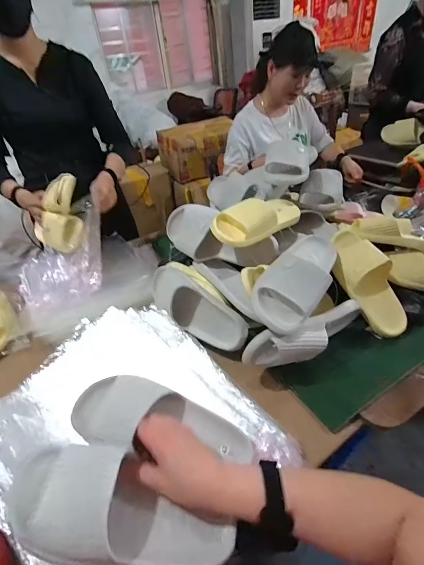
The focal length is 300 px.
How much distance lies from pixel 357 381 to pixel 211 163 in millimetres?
1534

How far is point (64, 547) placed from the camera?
0.322 m

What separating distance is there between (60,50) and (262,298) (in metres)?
1.022

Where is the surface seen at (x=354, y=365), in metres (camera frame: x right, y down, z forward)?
(0.304, 0.178, 0.649)

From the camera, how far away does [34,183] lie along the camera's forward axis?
41.51 inches

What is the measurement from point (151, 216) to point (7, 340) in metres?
2.020

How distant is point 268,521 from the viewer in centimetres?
37.3

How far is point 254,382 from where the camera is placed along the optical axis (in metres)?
0.624

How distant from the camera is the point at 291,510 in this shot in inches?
13.33

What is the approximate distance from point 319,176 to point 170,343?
2.012 ft

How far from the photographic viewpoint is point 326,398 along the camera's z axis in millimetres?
656

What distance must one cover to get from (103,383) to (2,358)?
1.444 ft

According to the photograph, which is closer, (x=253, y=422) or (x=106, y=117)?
(x=253, y=422)

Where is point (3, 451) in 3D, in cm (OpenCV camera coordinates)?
(-31.8, 25.8, 46.5)

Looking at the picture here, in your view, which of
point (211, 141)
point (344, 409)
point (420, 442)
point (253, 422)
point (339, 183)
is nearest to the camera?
point (253, 422)

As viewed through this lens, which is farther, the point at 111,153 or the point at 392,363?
the point at 111,153

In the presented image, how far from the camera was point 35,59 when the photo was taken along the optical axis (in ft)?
3.036

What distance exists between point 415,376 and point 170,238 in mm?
623

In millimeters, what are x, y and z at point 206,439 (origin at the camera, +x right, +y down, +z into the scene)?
(-7, 227, 440)

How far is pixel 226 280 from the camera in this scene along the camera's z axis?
0.715 m

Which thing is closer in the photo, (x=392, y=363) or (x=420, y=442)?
(x=392, y=363)

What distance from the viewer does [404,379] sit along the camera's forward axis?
586 millimetres

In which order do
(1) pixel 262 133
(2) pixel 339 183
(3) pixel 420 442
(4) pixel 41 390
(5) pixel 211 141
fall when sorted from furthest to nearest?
(5) pixel 211 141, (1) pixel 262 133, (3) pixel 420 442, (2) pixel 339 183, (4) pixel 41 390
